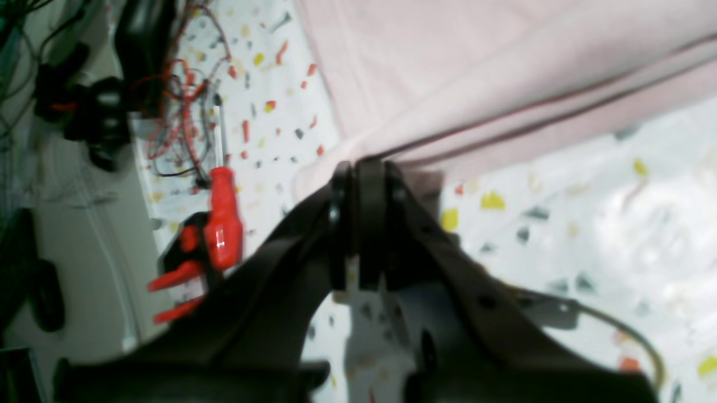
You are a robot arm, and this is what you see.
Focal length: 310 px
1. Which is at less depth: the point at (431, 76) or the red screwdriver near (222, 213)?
the point at (431, 76)
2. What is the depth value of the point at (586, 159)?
about 14.1 cm
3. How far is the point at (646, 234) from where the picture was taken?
about 12.9 cm
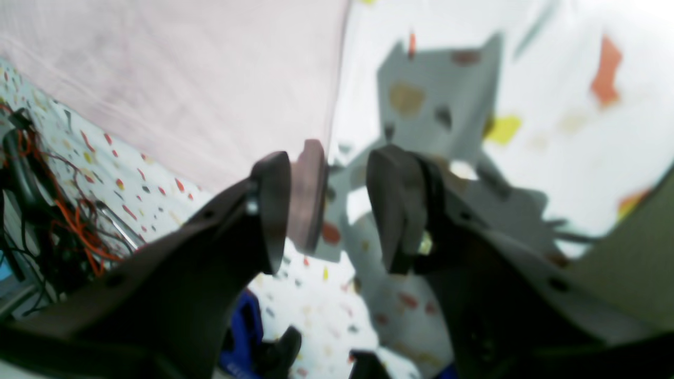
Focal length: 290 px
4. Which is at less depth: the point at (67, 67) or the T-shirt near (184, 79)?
the T-shirt near (184, 79)
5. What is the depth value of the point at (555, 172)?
about 9.0 cm
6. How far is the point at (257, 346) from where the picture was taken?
about 24.8 cm
